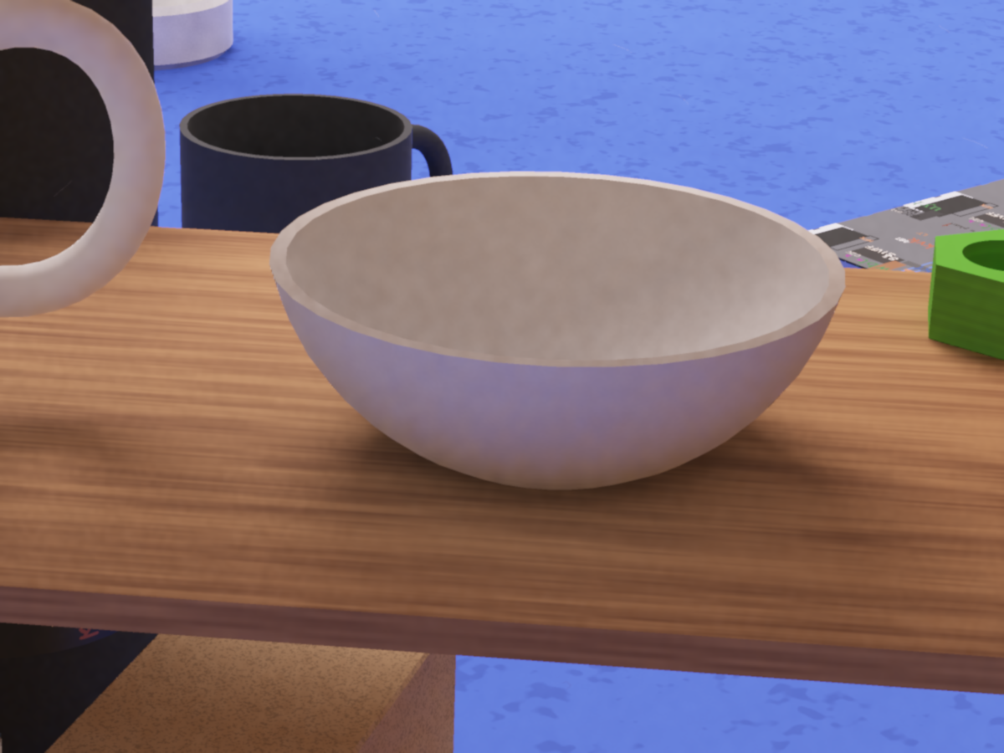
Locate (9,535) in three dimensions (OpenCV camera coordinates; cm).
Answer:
(-8.5, 2.7, 41.4)

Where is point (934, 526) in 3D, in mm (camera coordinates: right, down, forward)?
(77, 27, 428)

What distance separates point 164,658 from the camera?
0.540 metres

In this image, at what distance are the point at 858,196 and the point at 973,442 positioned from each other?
691 mm

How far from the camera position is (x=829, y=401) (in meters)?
0.480

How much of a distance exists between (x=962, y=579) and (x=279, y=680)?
180mm

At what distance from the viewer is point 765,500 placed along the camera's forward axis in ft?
1.432

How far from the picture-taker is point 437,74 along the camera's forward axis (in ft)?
4.333

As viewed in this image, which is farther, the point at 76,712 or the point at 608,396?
the point at 76,712

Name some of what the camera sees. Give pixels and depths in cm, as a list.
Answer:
- bowl [555,302]: 49.0 cm

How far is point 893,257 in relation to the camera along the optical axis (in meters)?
0.989

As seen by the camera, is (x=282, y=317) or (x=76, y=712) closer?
(x=282, y=317)

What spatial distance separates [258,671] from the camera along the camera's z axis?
0.536 meters

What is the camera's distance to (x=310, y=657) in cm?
54.3

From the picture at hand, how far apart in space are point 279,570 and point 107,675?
25.4 cm

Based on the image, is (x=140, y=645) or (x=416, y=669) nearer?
(x=416, y=669)

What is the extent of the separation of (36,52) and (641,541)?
0.753ft

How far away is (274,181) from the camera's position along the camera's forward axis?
0.881 meters
